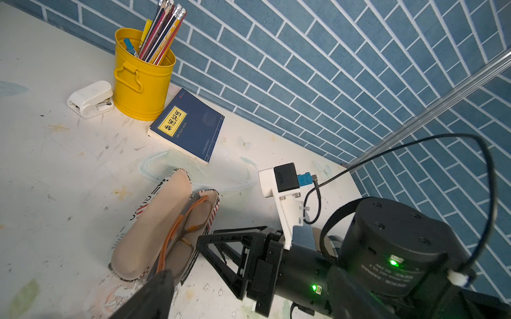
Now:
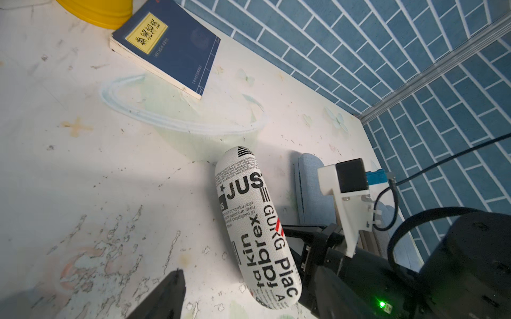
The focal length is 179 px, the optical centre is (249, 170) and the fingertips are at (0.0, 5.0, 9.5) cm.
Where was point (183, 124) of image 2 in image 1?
[193, 185]
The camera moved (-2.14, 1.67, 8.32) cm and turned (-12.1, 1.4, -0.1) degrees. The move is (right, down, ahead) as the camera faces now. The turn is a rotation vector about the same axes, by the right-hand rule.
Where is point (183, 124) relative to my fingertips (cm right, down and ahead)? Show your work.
Same point in image 1: (193, 185)
Lens distortion: small, but non-square pixels can throw off triangulation
Depth by eye ≈ 25.6 cm
Right of the camera ≈ -9.5 cm
Down from the camera ≈ -6.2 cm
Offset = (right, down, depth) - fingertips = (-9.5, -6.2, 25.6) - (0.0, 5.0, 9.5) = (-9.5, -11.2, 16.1) cm
Would the fingertips close on that exact spot? no
